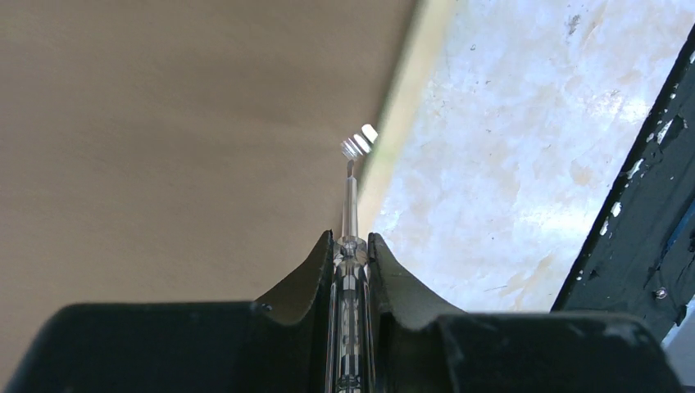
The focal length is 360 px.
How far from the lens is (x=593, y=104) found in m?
0.227

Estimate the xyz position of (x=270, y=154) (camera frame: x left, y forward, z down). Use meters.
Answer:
(0.048, 0.206, -0.025)

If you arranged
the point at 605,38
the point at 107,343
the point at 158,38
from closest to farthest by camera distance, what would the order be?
the point at 107,343
the point at 158,38
the point at 605,38

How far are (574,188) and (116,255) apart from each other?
31.5 centimetres

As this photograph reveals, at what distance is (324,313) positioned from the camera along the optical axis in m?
0.080

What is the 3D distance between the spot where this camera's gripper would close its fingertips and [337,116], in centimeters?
8.5

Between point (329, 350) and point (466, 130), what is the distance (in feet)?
0.576

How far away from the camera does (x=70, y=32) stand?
0.553 feet

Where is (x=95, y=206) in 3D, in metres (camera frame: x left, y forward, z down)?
(0.153, 0.208, 0.006)

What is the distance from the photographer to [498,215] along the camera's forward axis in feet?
0.838

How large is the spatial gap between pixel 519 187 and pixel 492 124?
0.053 m

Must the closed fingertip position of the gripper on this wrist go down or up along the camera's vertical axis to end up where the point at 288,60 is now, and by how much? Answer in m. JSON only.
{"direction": "up", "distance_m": 0.091}

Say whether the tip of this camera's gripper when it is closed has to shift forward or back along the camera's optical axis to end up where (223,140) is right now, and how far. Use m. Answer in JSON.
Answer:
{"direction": "forward", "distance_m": 0.050}

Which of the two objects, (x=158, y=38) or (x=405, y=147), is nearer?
(x=158, y=38)

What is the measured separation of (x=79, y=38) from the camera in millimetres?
170

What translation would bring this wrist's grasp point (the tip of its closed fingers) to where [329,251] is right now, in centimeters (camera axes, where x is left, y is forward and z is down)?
(0.8, -2.9, -0.1)

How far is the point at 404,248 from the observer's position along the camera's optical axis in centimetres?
25.8

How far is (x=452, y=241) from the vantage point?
26.0 cm

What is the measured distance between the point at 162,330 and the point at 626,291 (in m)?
0.369

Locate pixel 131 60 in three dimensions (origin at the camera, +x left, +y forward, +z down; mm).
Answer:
(112, 177, -69)

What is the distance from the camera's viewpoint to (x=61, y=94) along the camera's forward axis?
0.589 feet

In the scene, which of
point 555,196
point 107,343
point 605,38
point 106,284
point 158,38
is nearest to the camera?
point 107,343

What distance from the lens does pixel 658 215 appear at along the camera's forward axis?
26.8 centimetres

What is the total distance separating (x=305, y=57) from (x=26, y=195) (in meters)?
0.178

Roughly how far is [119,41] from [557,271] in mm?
333

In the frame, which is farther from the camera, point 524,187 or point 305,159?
point 524,187
